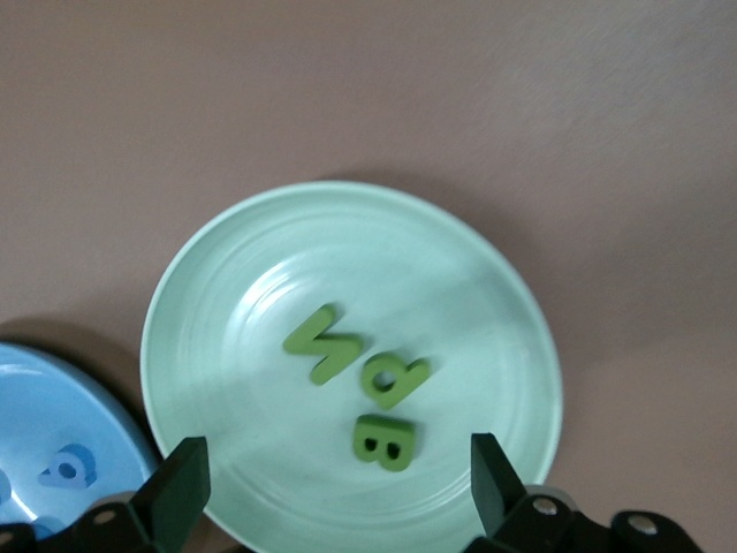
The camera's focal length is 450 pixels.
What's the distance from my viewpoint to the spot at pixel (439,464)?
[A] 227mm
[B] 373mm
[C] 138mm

A

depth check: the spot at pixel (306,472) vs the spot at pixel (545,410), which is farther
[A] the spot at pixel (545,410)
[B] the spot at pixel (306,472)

B

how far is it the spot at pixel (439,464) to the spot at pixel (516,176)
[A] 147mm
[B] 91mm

A

